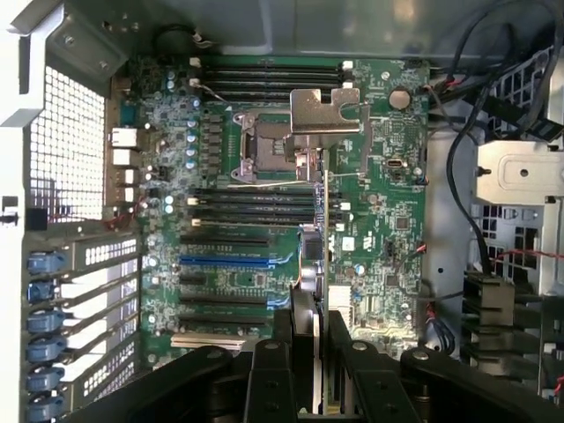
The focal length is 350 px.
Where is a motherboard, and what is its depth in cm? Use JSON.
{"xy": [222, 200], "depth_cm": 34.7}
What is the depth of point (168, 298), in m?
0.356
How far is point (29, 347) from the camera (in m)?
0.228
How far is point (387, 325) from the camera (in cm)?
34.7
